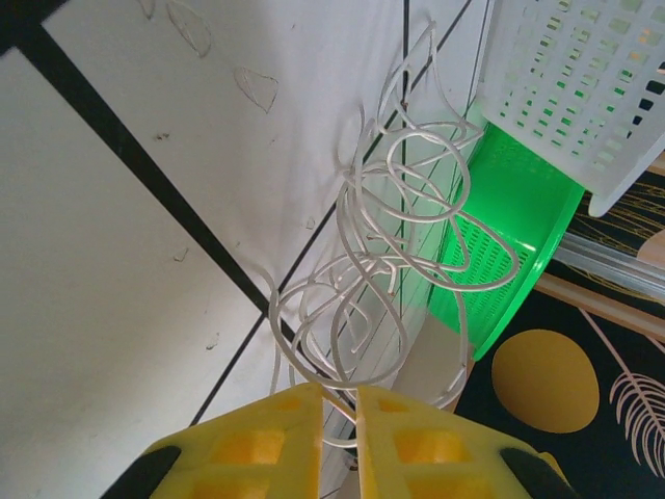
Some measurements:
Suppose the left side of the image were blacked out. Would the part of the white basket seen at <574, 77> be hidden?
no
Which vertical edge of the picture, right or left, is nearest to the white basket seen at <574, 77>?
right
